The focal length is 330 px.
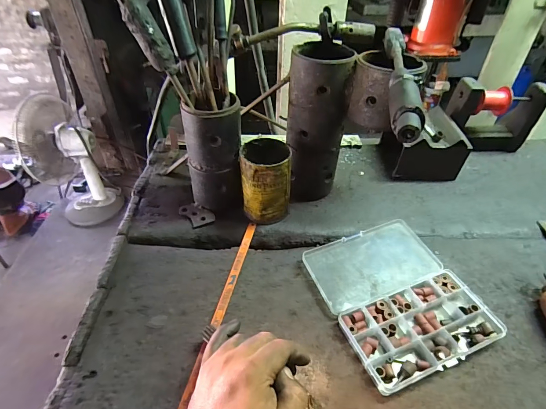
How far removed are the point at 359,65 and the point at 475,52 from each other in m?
0.836

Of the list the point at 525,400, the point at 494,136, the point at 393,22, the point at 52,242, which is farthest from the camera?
the point at 52,242

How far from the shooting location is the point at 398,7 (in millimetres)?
791

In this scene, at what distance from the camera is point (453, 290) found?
42.3 centimetres

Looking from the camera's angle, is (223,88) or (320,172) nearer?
(223,88)

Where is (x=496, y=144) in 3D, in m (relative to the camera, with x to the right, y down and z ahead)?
(0.465, -0.125, 0.688)

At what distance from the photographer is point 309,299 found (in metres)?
0.433

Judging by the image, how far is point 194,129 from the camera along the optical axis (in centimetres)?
44.5

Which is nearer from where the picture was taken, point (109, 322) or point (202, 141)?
point (109, 322)

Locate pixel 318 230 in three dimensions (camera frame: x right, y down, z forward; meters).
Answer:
(0.071, 0.041, 0.515)

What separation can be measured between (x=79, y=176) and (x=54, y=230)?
411 mm

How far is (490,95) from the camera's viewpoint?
60.6 cm

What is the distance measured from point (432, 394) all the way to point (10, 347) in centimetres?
139.1

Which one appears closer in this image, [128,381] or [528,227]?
[128,381]

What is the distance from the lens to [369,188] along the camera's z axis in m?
0.596

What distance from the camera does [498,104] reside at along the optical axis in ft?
1.983

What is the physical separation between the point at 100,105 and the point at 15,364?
1274 millimetres

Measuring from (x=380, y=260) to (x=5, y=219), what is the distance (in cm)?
221.6

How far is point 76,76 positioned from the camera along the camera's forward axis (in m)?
1.702

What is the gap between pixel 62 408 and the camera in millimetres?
324

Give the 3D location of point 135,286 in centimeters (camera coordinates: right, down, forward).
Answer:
(-18.2, 10.8, 43.7)

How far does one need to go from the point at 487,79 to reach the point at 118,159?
1924mm

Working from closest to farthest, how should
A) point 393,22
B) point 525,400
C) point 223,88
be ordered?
point 525,400 < point 223,88 < point 393,22
